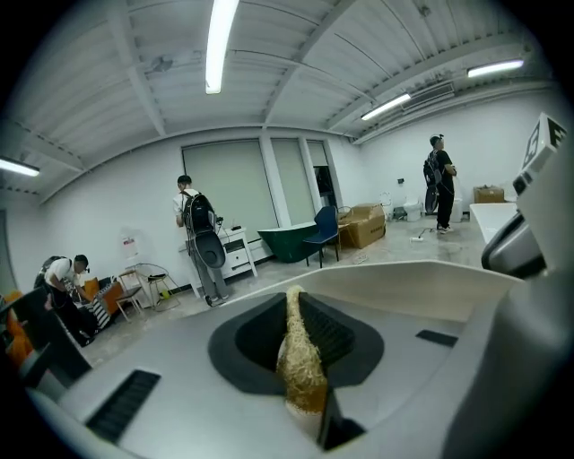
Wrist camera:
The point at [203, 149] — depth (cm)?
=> 207.0 cm or so.
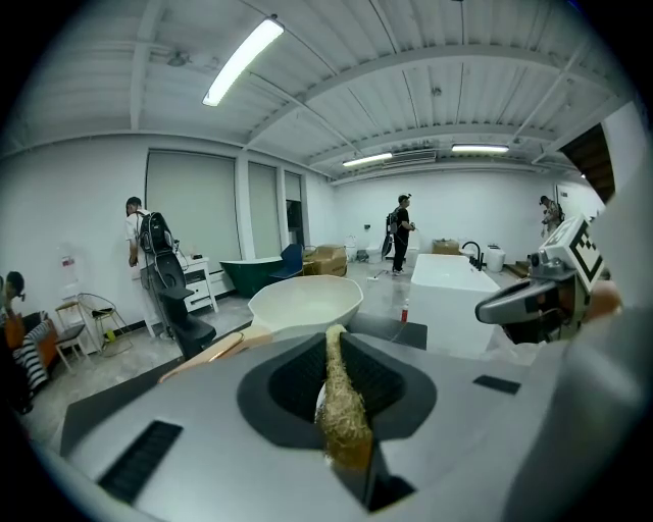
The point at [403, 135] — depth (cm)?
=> 224.3 cm or so.
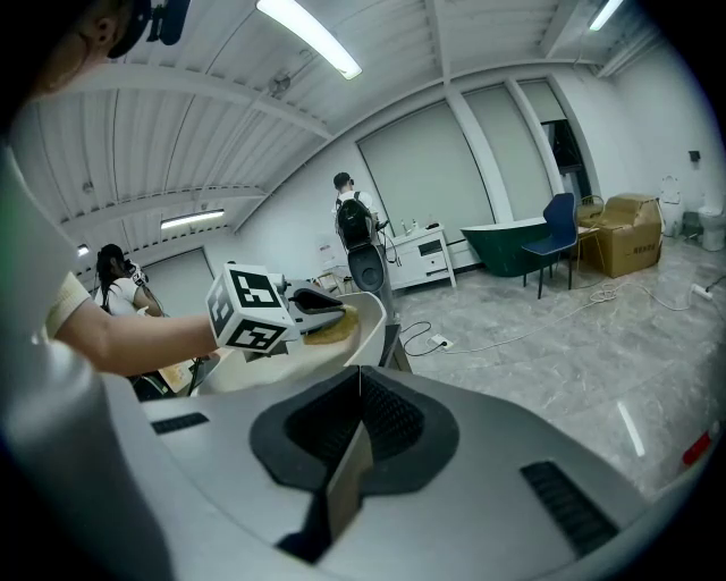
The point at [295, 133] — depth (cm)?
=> 192.8 cm or so.
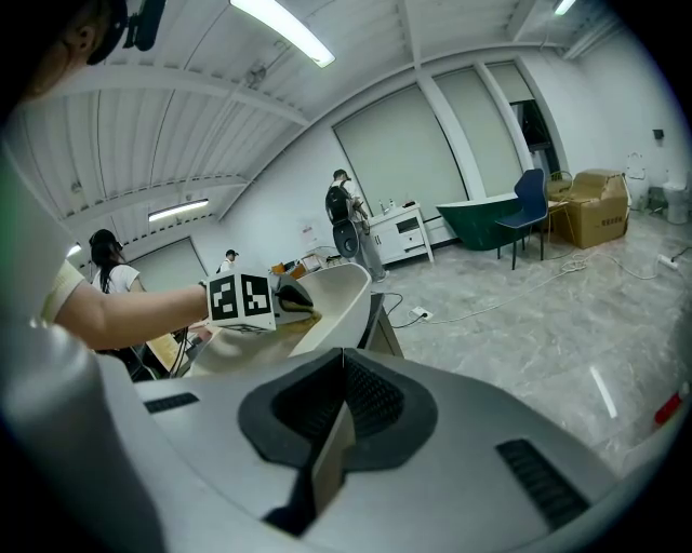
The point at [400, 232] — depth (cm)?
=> 206.8 cm or so.
